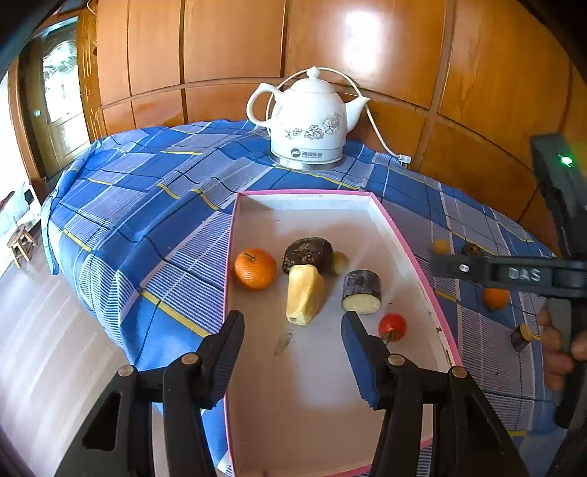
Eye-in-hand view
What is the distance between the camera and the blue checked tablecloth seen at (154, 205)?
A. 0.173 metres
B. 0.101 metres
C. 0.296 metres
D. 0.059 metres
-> C.
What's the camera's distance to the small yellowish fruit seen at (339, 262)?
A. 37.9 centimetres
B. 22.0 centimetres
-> B.
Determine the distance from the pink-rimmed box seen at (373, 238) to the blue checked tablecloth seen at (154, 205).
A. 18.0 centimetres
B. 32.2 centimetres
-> B.
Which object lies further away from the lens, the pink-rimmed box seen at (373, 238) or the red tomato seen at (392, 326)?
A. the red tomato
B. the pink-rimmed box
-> B.
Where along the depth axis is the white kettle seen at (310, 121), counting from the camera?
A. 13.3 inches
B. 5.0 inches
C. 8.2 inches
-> A.
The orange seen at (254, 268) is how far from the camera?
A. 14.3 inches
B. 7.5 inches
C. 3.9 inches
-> B.
